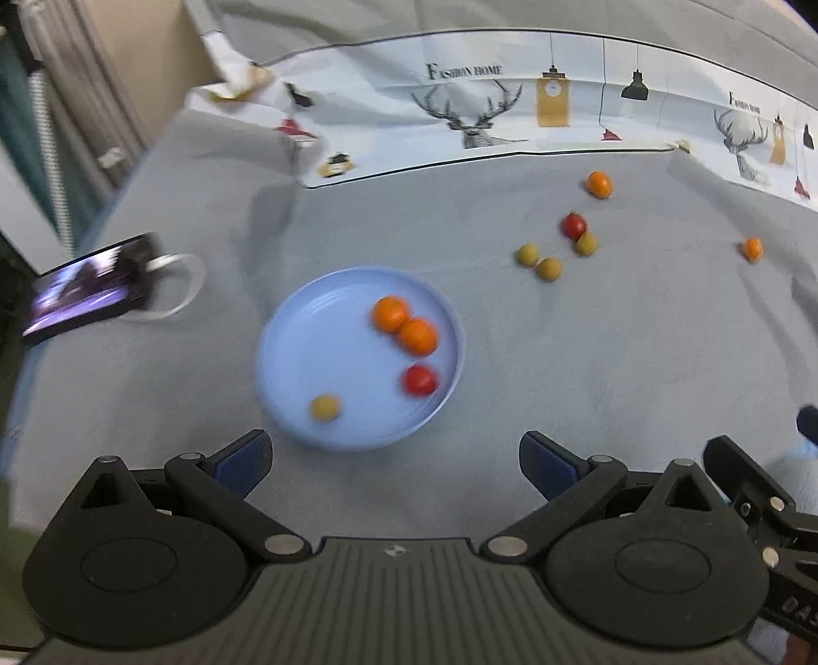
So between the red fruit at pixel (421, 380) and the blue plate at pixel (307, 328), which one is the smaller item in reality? The red fruit
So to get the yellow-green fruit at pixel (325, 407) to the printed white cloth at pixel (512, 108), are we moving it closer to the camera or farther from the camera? Farther
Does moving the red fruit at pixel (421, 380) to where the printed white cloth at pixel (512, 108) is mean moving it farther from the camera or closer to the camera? Farther
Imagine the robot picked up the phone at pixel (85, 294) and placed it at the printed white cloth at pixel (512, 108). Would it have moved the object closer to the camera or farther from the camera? Farther
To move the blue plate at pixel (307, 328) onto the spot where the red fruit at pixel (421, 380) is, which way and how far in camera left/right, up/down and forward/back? Right 11.4 cm, then down 4.8 cm, then back 5.4 cm
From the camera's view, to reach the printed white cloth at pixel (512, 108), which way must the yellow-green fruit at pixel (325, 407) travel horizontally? Right
